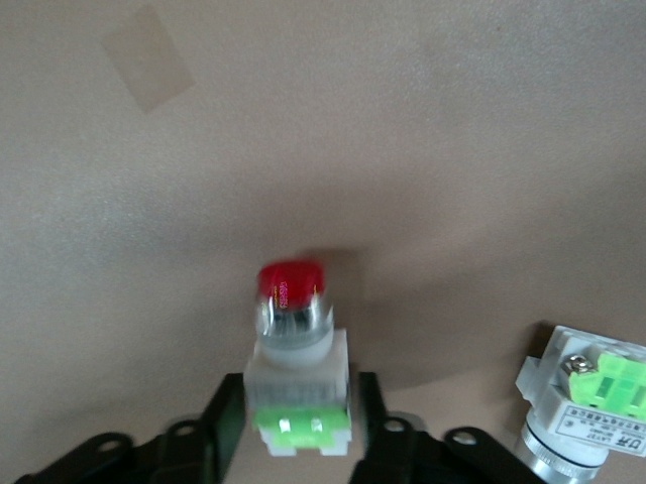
What vertical offset, in the gripper frame, lies between the red button at 295,354 and the gripper's approach axis in inches? Return JSON. Use signs: + is down. -> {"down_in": -1.0}
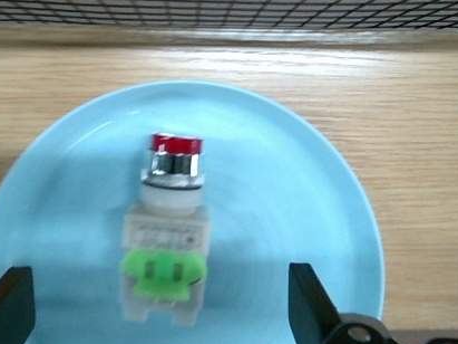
What vertical offset, in the gripper frame, lies between the round light-blue plate at 289,194 and the gripper's approach axis in inches? Return JSON. Positive means down. -> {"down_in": -0.7}
